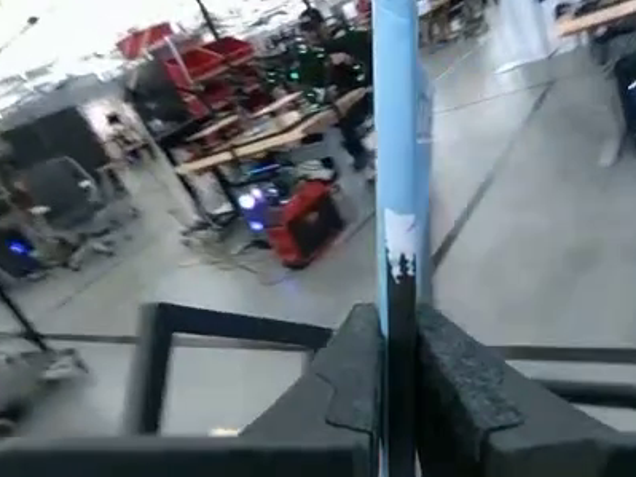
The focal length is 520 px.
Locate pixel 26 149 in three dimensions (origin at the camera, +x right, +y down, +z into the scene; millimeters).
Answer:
(-2454, -755, 4499)

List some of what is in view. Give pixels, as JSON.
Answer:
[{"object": "thin light-blue book", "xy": [396, 144]}]

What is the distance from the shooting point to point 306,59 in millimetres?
3384

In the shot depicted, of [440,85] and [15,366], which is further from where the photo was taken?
[440,85]

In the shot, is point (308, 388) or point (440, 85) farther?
point (440, 85)

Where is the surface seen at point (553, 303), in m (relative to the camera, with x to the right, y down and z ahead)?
(0.871, 0.241, 1.846)

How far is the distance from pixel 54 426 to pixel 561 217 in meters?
2.715

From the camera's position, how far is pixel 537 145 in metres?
3.096

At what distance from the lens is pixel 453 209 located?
2.884 m

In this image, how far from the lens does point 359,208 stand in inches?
136.55

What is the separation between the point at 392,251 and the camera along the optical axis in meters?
0.086

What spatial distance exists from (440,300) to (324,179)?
1.421m

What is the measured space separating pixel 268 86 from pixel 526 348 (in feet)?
8.694

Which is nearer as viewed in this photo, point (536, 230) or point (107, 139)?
point (536, 230)

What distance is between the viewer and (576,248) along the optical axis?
2.059m

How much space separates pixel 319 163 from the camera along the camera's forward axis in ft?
11.526

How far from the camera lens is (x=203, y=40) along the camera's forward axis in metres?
3.953

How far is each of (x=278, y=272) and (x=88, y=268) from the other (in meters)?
2.634
